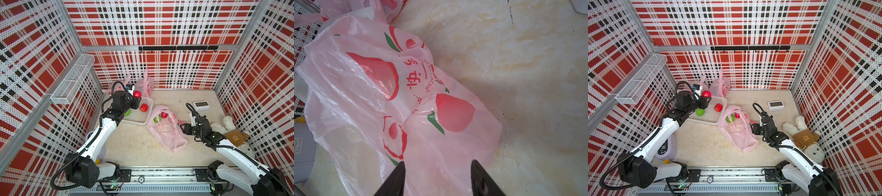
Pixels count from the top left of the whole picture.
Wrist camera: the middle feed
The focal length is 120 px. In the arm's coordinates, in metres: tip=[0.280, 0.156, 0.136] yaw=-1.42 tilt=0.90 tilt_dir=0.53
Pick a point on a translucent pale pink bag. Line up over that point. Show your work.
Translucent pale pink bag: pixel (394, 94)
Where the gripper would land: (466, 159)
Error right in the picture ≈ -0.042 m
Error up in the picture ≈ 0.066 m
Picture right, in the arm's axes = (cos(yaw), sin(yaw)) = (cos(-1.42), sin(-1.42)) = (0.150, -0.989)
Picture up, in the arm's axes = (-sin(yaw), cos(yaw)) = (0.989, 0.150)
Move = error right × picture right + error up × picture up = -0.042 × (0.150, -0.989) + 0.066 × (0.989, 0.150) = (0.059, 0.051) m
New position = tip + move = (0.280, 0.156) + (0.059, 0.051) = (0.339, 0.207) m
Distance to move = √(0.059² + 0.051²) = 0.078 m
Lined up to begin with (within 0.02 m)? 0.078 ≥ 0.02, so no
